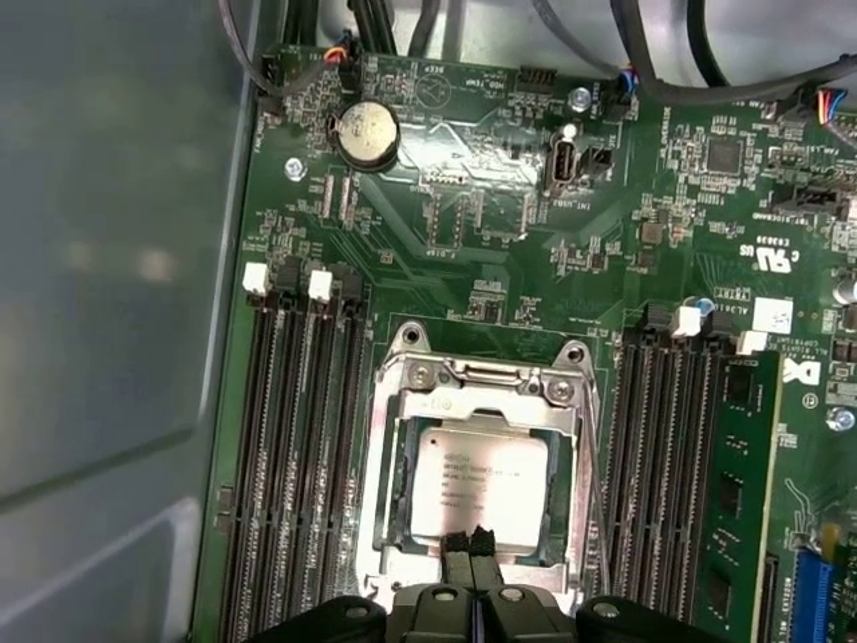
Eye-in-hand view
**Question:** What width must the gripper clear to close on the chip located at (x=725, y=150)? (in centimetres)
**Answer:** ~1.2 cm

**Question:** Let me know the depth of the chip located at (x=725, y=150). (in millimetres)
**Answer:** ~182 mm

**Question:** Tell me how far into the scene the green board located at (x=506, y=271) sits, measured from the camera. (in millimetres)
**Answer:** ~181 mm

